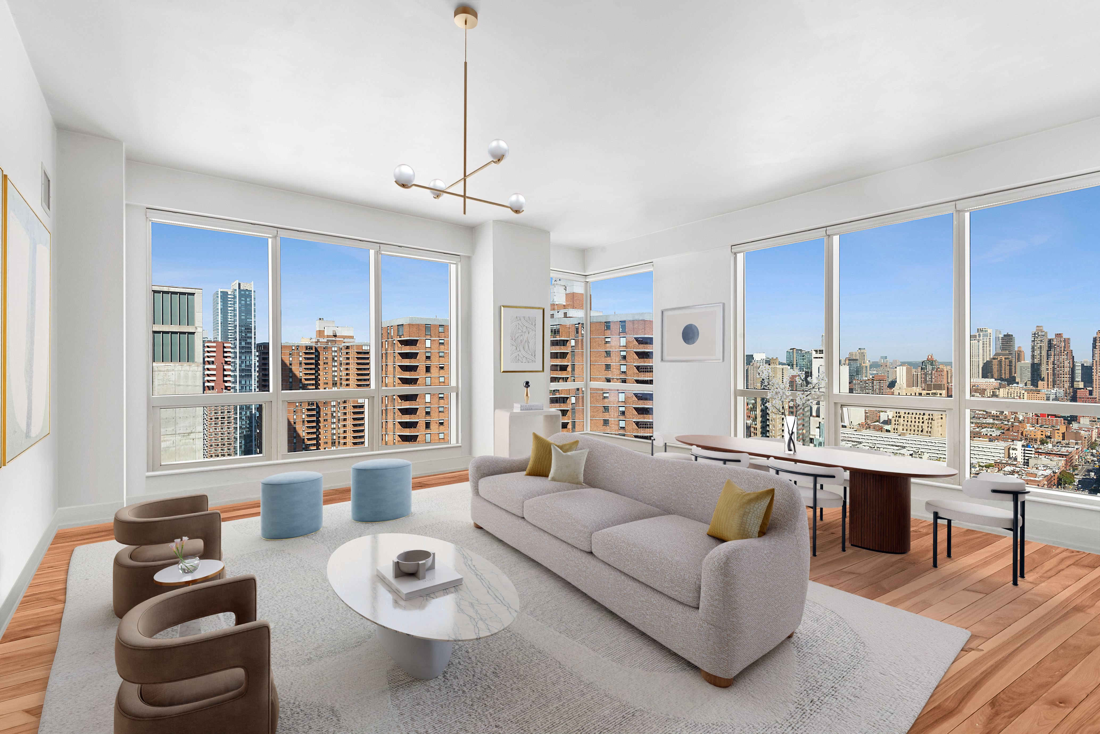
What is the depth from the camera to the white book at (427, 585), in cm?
218.4
